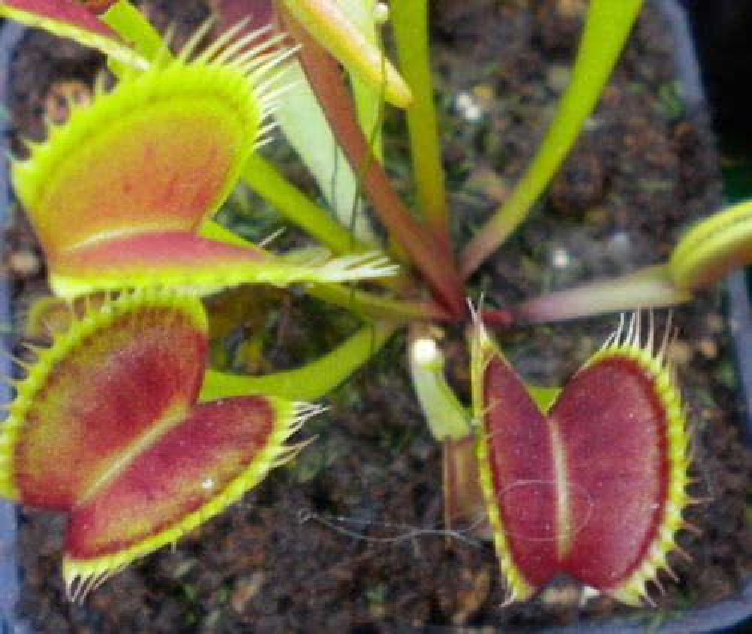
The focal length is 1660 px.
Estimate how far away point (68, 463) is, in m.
0.166
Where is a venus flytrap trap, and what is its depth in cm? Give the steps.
Position in the image: (584, 467)
Endpoints: (587, 585), (623, 323)
Span in the image = √((623 - 587)² + (585 - 323)²) = 264 px
True span ≈ 2.8 cm
Depth = focal length · true span / span in the image = 1660 · 2.8 / 264 = 17.6 cm
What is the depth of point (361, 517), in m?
0.215
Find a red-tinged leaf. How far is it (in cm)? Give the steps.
Position in the image: (191, 265)
Endpoints: (50, 265), (393, 268)
Span in the image = √((393 - 50)² + (268 - 265)²) = 343 px
True span ≈ 2.9 cm
Depth = focal length · true span / span in the image = 1660 · 2.9 / 343 = 14.0 cm
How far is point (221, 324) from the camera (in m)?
0.215
